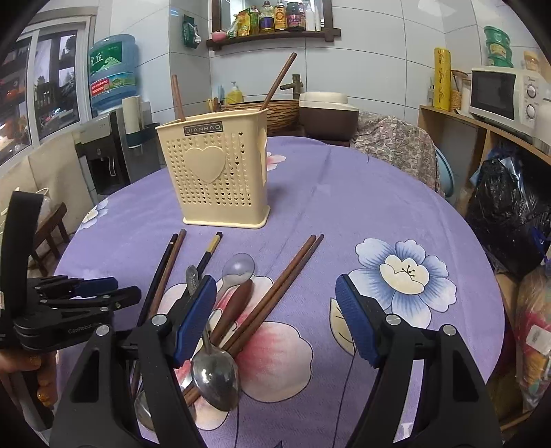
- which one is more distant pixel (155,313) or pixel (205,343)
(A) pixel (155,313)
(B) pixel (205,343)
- A
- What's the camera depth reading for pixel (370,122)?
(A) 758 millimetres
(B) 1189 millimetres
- A
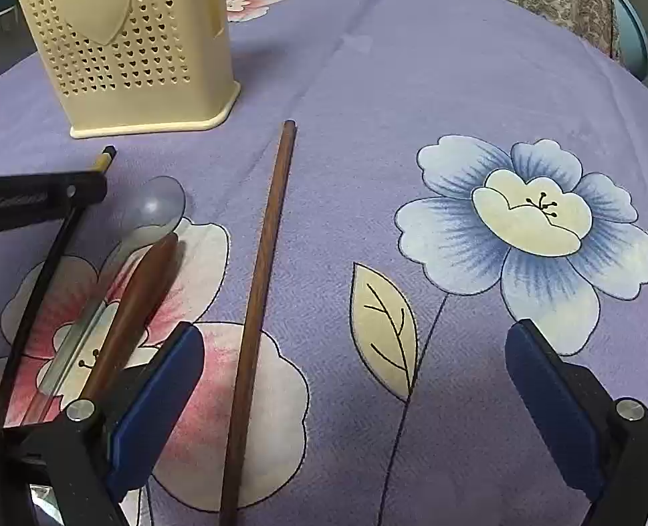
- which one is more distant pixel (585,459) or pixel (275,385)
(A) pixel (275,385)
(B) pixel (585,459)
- A
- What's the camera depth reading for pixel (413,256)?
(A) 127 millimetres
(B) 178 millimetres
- B
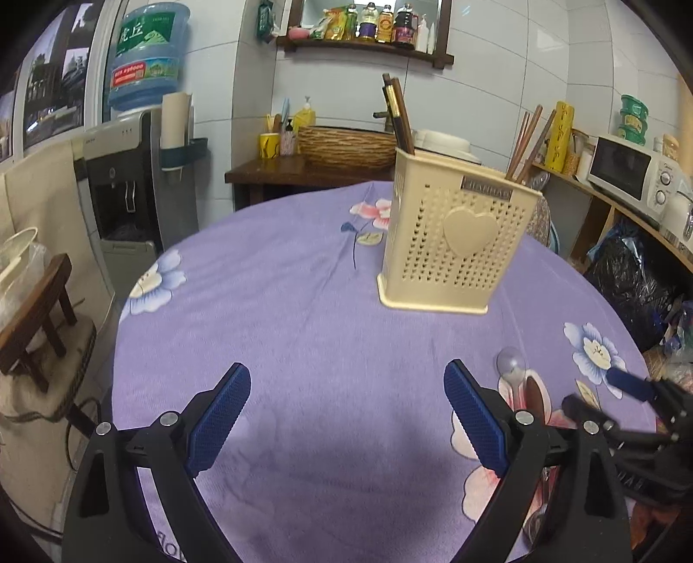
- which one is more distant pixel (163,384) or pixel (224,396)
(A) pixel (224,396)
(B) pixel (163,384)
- B
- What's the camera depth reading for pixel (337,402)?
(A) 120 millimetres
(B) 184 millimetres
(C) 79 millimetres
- B
